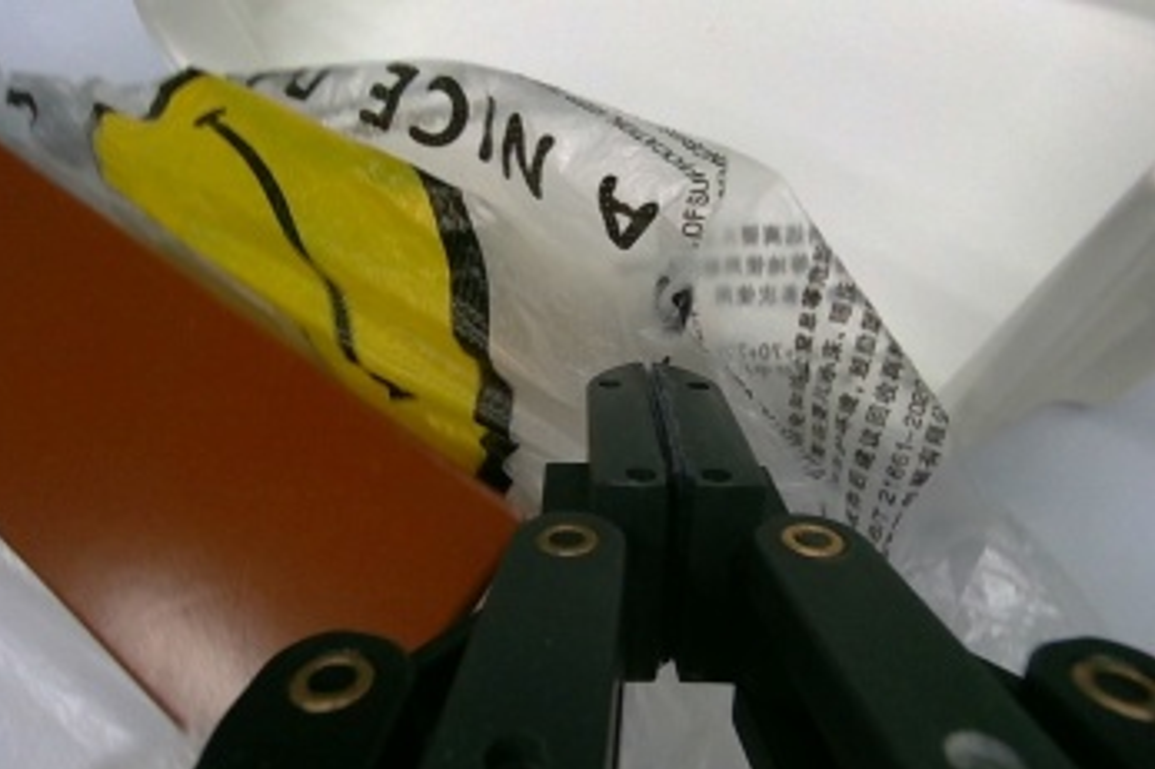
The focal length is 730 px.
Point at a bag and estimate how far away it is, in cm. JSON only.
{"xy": [547, 184], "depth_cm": 12.7}
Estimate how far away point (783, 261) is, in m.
0.111
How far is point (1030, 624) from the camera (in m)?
0.123
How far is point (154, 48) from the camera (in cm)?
24.2
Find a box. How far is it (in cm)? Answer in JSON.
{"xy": [131, 414], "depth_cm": 11.9}
